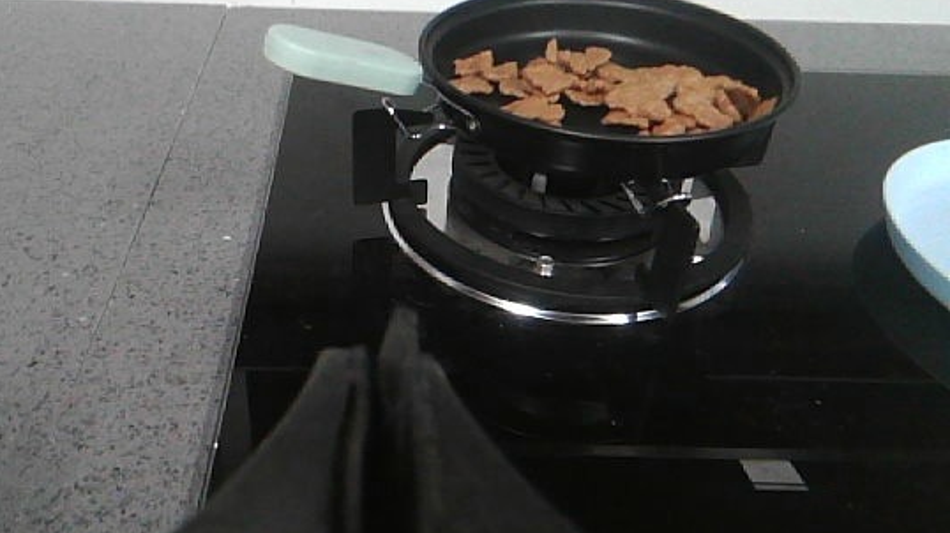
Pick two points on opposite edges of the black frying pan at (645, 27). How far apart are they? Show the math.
Real span ≈ 21.4 cm
Edge pixels: (269, 57), (794, 98)
Span in pixels = √((794 − 269)² + (98 − 57)²) = 527 px
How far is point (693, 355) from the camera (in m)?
0.355
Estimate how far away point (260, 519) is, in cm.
7.5
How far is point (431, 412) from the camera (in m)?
0.099
